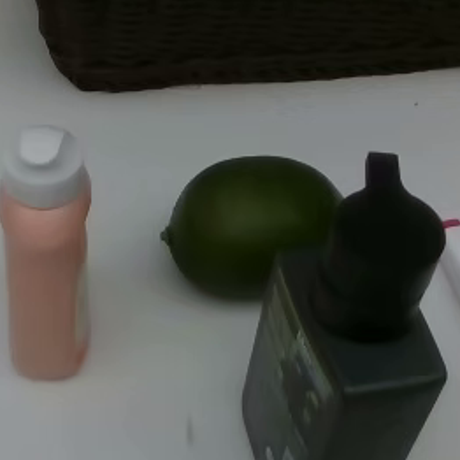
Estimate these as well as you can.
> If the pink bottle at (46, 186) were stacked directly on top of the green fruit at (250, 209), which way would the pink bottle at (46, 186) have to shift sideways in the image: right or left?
Right
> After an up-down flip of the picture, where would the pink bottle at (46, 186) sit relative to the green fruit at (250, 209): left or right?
Left
